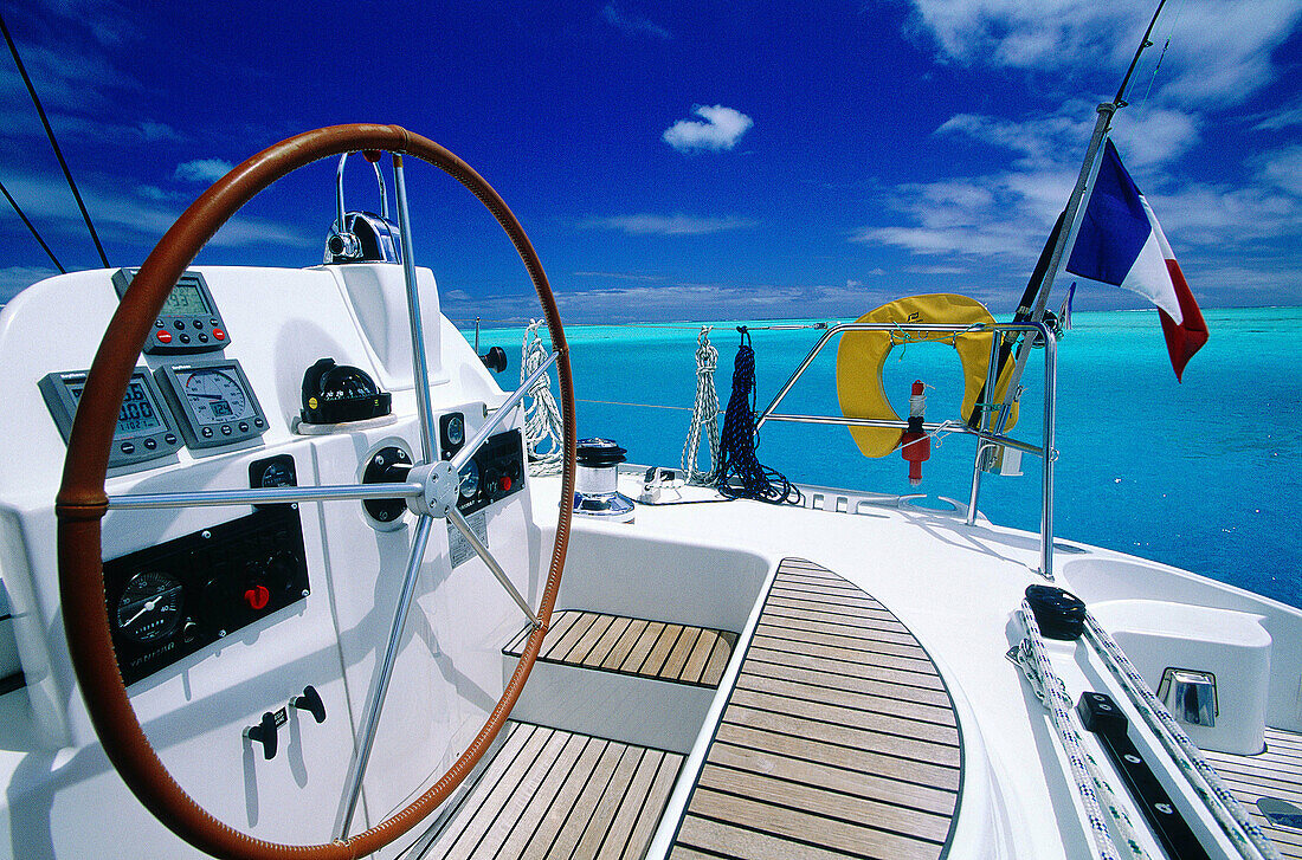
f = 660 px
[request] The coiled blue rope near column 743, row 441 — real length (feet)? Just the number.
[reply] 2.0
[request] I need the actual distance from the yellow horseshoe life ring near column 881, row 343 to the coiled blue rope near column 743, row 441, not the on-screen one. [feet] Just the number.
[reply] 2.1
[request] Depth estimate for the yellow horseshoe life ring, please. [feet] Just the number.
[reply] 8.0
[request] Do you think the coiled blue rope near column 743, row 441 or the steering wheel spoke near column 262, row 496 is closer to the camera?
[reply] steering wheel spoke
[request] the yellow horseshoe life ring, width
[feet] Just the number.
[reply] 1.7
